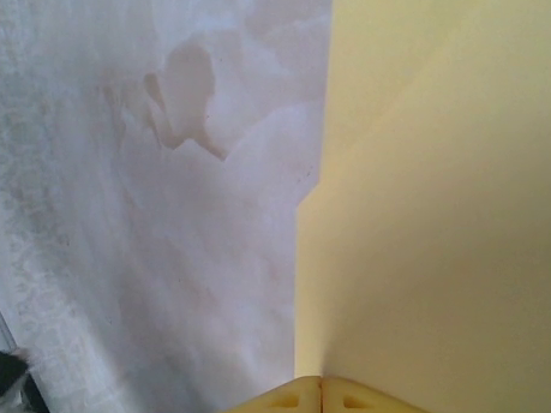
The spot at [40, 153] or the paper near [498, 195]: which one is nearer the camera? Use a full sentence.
Of the spot at [40, 153] and the paper near [498, 195], the camera is closer to the paper near [498, 195].
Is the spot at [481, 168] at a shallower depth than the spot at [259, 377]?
Yes
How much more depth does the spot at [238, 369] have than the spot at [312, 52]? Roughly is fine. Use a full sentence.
The spot at [238, 369] sits deeper in the scene than the spot at [312, 52], by 42 mm.
